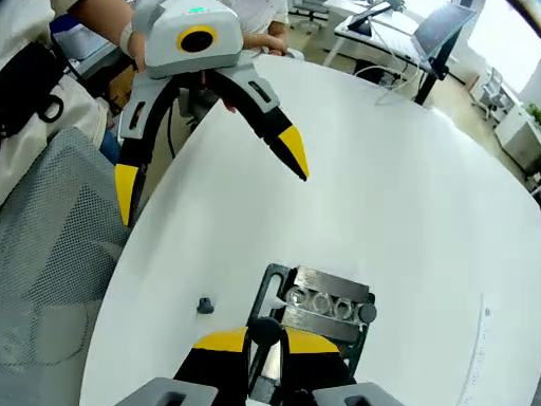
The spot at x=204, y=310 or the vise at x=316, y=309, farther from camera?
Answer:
Farther: the spot at x=204, y=310
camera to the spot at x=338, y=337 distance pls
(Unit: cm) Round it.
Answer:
About 18 cm.
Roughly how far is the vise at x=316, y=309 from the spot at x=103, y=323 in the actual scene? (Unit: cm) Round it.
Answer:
I get 26 cm.
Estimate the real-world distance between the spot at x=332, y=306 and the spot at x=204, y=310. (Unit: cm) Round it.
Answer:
~13 cm
